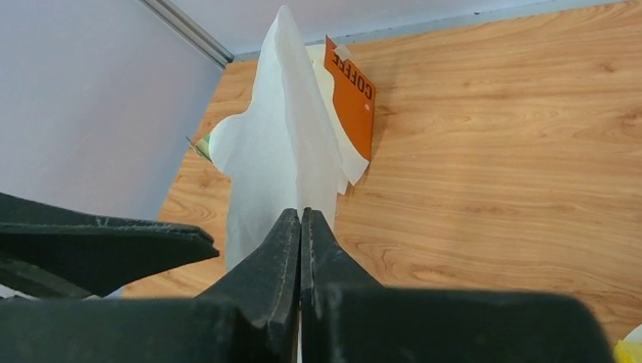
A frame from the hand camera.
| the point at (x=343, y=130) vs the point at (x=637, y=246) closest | point at (x=637, y=246) |
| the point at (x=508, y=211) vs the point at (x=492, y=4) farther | point at (x=492, y=4) |
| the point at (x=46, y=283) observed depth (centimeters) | 16 |
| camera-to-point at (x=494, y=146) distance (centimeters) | 50 |
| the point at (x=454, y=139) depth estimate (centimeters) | 54 |
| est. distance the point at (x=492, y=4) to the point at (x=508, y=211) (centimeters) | 30 |
